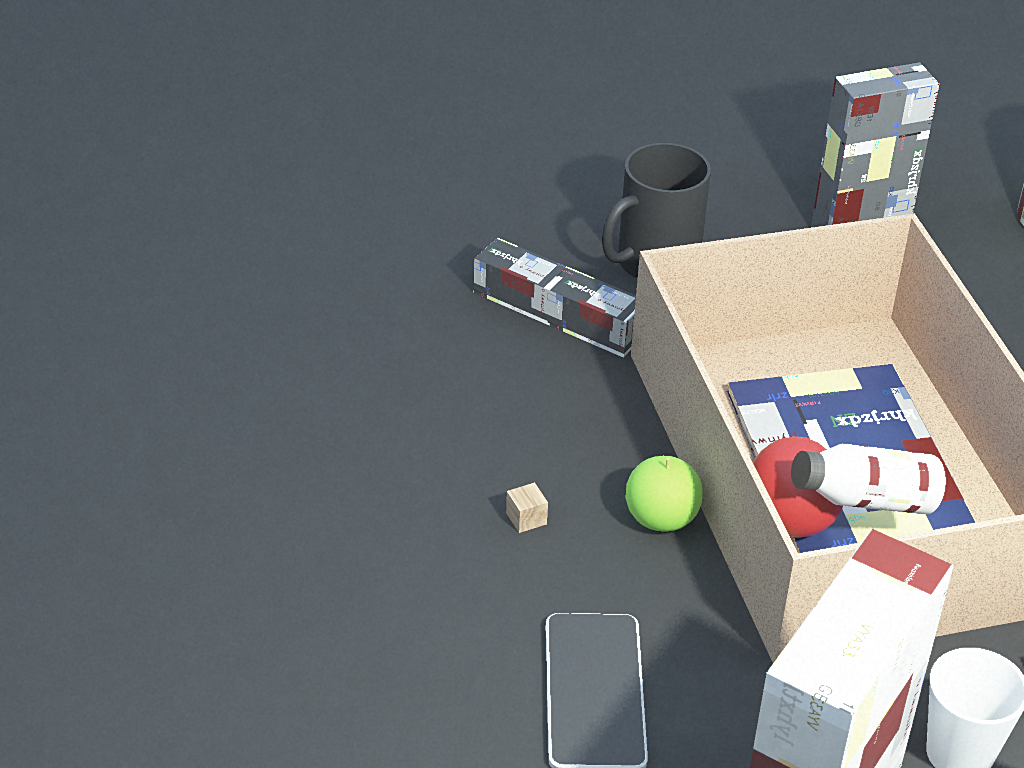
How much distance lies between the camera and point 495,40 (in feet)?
7.120

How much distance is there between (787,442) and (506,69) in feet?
2.411

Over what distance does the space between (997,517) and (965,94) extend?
662 mm

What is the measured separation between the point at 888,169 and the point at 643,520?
48.7 centimetres

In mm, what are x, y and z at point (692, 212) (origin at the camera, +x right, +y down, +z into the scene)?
(169, -160, 1800)

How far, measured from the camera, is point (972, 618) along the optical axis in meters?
1.517

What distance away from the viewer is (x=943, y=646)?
59.55 inches

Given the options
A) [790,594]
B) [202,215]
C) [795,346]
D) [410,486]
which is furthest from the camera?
[202,215]

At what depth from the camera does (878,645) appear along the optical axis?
4.003 feet

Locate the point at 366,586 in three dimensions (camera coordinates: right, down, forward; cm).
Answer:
(-11.7, 16.2, 154.4)

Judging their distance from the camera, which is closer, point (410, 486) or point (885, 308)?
point (410, 486)

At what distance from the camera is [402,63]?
212.9cm

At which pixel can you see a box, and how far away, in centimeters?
[875,144], 181.9 centimeters

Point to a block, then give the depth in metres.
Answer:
[526, 507], 1.579 metres

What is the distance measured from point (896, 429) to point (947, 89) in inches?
23.16

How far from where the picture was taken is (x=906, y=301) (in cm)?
177.3

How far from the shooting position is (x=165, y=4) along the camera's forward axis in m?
2.209

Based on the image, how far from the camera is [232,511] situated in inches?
63.09

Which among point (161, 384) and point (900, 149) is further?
point (900, 149)
